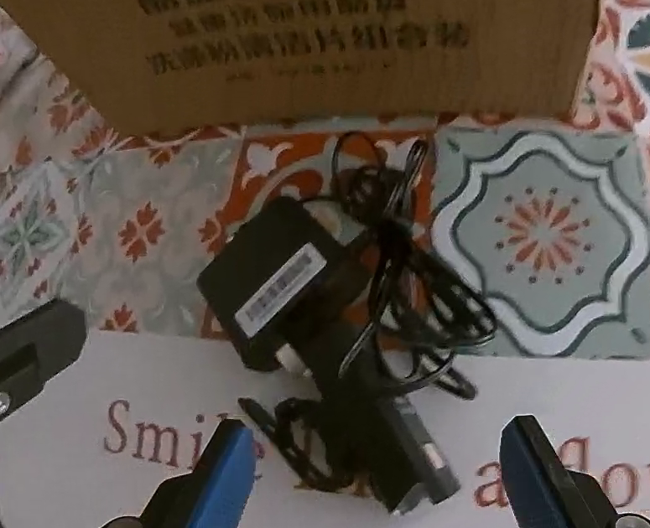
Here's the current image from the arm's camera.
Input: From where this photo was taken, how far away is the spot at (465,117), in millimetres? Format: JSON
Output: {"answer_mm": 219}
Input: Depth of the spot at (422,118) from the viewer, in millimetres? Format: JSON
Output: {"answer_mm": 225}
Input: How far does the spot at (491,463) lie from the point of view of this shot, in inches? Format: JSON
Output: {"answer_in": 6.5}
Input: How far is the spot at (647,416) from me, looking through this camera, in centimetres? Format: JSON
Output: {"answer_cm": 15.5}
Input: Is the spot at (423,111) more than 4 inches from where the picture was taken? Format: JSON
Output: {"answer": true}
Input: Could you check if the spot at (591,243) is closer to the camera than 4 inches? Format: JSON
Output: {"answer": false}
